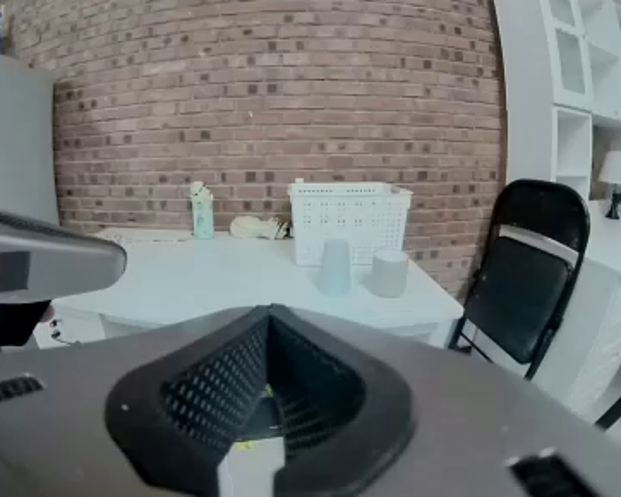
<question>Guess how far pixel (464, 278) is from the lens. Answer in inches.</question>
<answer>48.6 in</answer>
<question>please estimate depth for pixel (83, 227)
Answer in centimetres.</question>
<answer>99.9 cm</answer>
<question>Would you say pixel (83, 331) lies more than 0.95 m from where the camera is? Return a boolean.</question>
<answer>false</answer>
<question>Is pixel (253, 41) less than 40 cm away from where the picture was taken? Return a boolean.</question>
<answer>false</answer>
